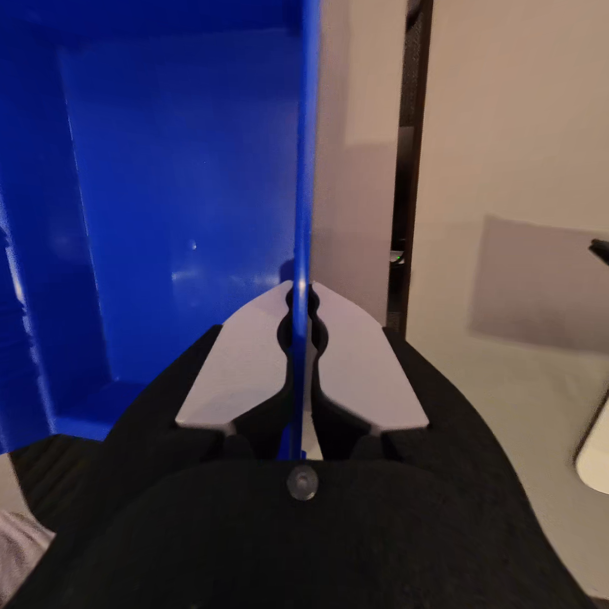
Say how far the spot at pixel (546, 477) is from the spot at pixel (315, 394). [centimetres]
The distance is about 30.0 centimetres.
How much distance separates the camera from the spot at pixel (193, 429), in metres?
Depth: 0.061 metres.
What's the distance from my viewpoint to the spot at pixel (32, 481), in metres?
Close to 0.276 metres.
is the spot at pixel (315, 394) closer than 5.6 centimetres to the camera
No
